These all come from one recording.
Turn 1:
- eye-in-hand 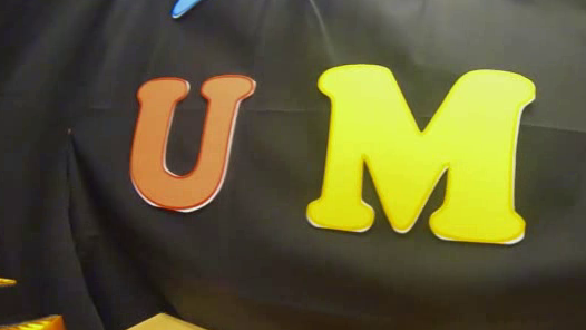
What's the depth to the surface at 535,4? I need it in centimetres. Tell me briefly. The camera is 51.7 centimetres from the surface at 535,4.
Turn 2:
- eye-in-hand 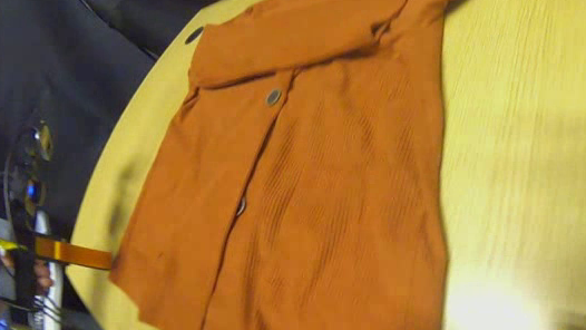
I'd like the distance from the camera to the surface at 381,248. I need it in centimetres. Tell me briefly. About 22.9 centimetres.
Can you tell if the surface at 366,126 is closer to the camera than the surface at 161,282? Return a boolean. true
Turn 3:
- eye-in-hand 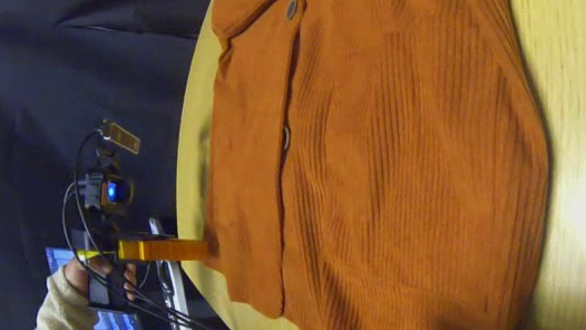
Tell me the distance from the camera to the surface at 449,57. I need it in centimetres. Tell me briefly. The camera is 14.6 centimetres from the surface at 449,57.
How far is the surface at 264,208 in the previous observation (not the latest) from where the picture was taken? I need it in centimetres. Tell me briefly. About 31.2 centimetres.
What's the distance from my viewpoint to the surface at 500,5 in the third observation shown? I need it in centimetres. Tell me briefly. It's roughly 12.6 centimetres from the lens.
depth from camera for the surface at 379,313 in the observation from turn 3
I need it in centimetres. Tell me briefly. 17.4 centimetres or so.
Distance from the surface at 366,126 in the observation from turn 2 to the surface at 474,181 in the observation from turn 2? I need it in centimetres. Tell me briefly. The distance is about 10.8 centimetres.
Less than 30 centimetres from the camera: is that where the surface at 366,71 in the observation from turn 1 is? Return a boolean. false
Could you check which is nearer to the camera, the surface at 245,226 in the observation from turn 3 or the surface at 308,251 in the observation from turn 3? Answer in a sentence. The surface at 308,251 in the observation from turn 3 is nearer.
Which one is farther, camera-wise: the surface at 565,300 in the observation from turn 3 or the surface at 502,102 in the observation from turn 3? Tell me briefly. the surface at 502,102 in the observation from turn 3
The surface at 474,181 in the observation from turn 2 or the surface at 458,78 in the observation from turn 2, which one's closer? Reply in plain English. The surface at 474,181 in the observation from turn 2, by the look of it.
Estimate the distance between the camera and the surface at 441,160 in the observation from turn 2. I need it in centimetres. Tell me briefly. It's roughly 24.2 centimetres from the lens.
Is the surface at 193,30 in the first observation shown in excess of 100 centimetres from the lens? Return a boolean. false
